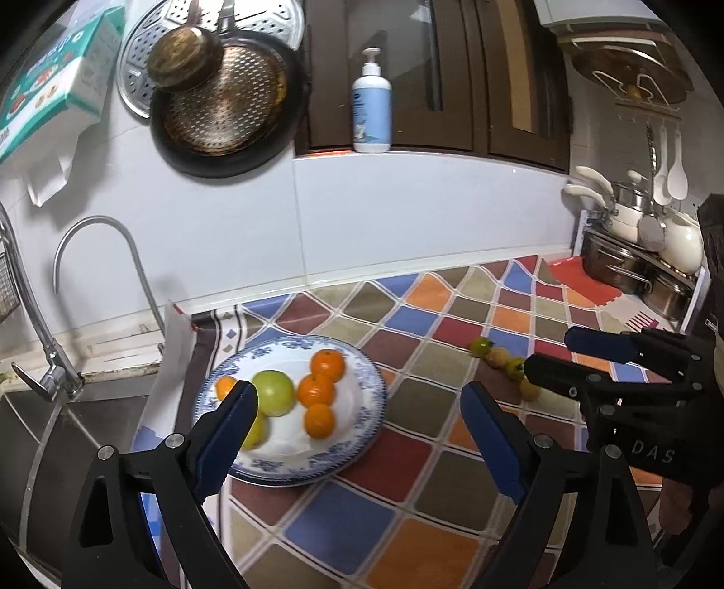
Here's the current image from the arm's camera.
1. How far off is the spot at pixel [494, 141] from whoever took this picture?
The spot at pixel [494, 141] sits about 47.4 cm away.
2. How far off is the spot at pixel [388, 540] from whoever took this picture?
The spot at pixel [388, 540] sits about 15.7 cm away.
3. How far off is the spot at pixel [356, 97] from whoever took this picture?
The spot at pixel [356, 97] sits about 33.8 cm away.
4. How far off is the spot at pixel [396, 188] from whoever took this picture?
The spot at pixel [396, 188] sits about 41.1 cm away.
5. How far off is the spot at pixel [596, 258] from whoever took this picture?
The spot at pixel [596, 258] sits about 51.0 cm away.
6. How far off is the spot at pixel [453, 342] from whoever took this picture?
The spot at pixel [453, 342] sits about 36.9 cm away.
